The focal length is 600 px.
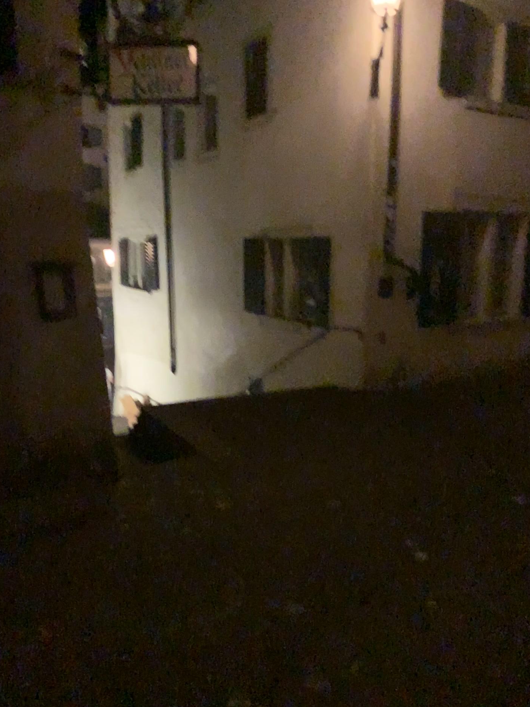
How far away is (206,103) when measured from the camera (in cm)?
461

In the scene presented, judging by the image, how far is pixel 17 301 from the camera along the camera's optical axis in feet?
13.8

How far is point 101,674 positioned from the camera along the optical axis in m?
2.52

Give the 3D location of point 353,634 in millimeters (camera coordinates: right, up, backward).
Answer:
(439, -1399, -3000)

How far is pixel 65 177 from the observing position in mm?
4490

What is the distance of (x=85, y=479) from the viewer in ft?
16.2

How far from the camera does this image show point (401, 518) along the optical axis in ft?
14.9

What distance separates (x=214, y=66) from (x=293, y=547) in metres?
3.63

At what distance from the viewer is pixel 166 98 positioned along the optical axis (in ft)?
15.0

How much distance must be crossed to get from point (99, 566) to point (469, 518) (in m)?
2.77

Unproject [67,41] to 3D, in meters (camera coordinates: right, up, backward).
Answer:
(-1.44, 2.28, -4.34)

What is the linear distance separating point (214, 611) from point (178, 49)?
3.84 metres

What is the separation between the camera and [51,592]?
311 centimetres

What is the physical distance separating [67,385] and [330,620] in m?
2.64

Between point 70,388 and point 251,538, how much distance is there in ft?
5.97

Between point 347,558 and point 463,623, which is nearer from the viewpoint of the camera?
point 463,623

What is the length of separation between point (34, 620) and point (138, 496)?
189 cm

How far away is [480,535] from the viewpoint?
169 inches

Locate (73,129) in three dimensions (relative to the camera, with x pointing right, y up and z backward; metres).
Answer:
(-1.45, 1.70, -4.50)
